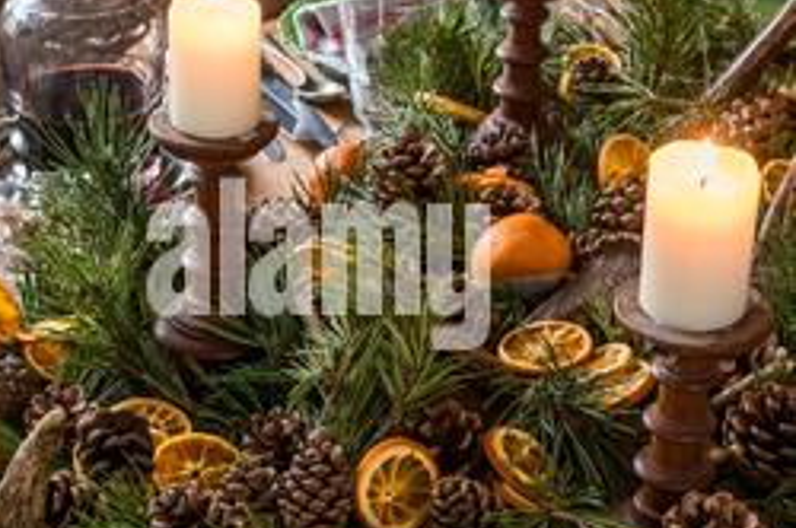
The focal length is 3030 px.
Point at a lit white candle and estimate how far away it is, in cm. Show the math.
Pixel: (698, 233)
Edge pixels: (692, 332), (705, 141)
Apparent size = sqrt((705 - 692)**2 + (332 - 141)**2) = 191 px
Actual size ~ 9.6 cm
Distance = focal length * actual size / apparent size = 3030 * 9.6 / 191 = 152.3 cm
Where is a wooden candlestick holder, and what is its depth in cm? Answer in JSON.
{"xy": [682, 402], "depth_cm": 156.5}
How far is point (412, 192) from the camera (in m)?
1.820
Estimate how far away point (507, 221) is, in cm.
180.0
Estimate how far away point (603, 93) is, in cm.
207.8
